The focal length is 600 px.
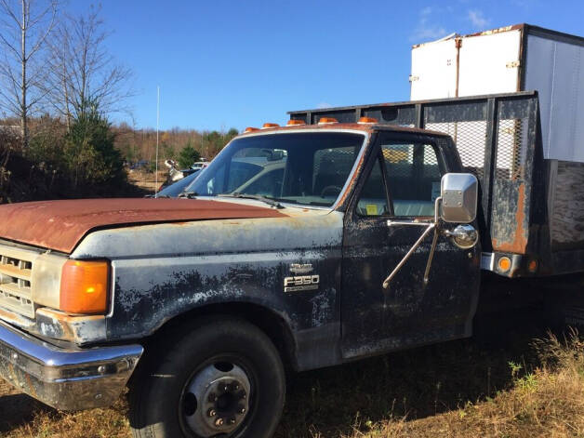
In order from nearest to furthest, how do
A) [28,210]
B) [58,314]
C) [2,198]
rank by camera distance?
1. [58,314]
2. [28,210]
3. [2,198]

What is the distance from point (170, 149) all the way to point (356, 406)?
29923 millimetres

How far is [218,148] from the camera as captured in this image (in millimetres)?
35417

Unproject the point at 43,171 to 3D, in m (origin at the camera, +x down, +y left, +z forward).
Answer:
(-1.23, 6.50, 16.03)

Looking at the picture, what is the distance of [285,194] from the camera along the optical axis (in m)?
3.98

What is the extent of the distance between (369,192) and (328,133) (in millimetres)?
582

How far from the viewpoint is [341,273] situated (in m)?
3.47

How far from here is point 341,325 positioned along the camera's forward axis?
3.49m

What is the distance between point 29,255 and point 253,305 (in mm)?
1148

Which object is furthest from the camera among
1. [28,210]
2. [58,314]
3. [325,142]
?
[325,142]

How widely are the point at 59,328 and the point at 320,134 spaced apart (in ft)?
6.99

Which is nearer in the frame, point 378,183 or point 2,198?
point 378,183

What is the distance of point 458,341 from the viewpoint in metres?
5.56

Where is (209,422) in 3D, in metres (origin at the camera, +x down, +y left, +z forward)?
(1.04, 0.42, 3.04)

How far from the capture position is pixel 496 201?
436cm

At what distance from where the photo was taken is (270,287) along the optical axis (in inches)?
125

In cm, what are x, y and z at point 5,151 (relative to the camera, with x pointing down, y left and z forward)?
(-164, 696, 1493)

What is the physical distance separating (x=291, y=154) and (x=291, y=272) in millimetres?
1209

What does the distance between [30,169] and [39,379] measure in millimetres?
14208

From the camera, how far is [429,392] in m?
4.47

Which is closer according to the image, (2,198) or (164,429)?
(164,429)

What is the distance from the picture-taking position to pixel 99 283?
8.91 feet
